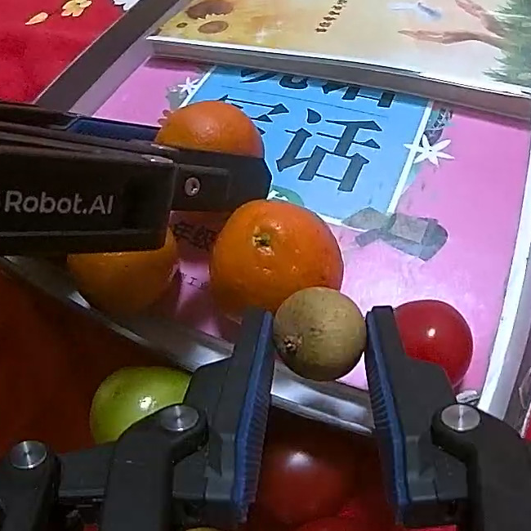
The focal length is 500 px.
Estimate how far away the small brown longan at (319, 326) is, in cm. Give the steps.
Real size ≈ 2.2 cm
Opposite edges: (319, 287), (319, 381)
Apparent size = 381 - 287 = 94 px
Distance from the camera = focal length × real size / apparent size = 500 × 2.2 / 94 = 11.7 cm
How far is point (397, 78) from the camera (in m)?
0.225
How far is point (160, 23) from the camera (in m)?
0.272
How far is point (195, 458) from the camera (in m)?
0.072
